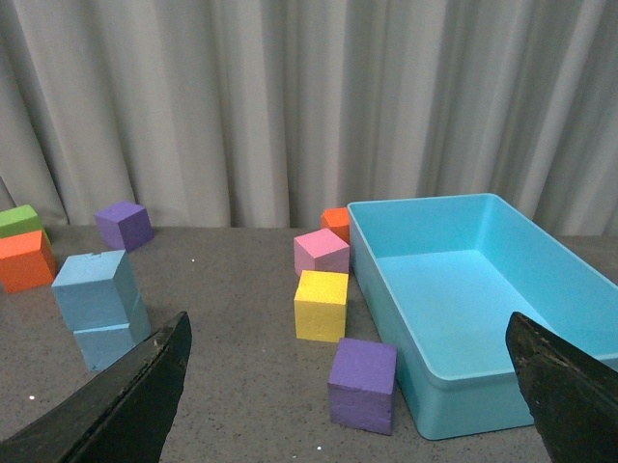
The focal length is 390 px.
**Question:** The purple cube at (361, 381) wider than 26 millimeters? Reply YES or NO.
**Answer:** YES

**Question:** The purple cube at (361, 381) stays where it is. Does the pink cube at (321, 251) need to move up or down in the image to get there?
**Answer:** down

**Question:** The pink cube at (321, 251) is where the purple cube at (361, 381) needs to go. Does it have to move closer to the camera or farther from the camera?
**Answer:** farther

